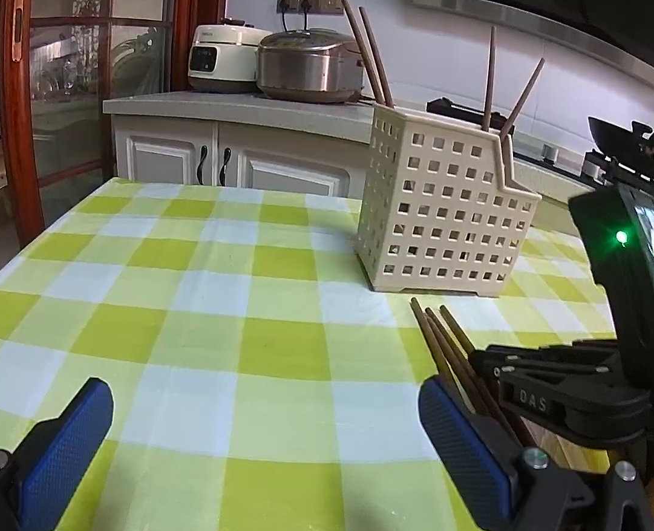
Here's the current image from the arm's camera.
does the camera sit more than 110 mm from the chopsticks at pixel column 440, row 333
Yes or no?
yes
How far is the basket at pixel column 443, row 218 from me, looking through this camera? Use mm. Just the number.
288
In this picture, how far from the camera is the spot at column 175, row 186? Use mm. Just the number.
483
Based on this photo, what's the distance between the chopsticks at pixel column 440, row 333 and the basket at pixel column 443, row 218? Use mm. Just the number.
89
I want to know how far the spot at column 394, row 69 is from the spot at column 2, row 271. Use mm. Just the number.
1196
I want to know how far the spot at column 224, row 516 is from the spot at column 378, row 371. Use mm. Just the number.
132
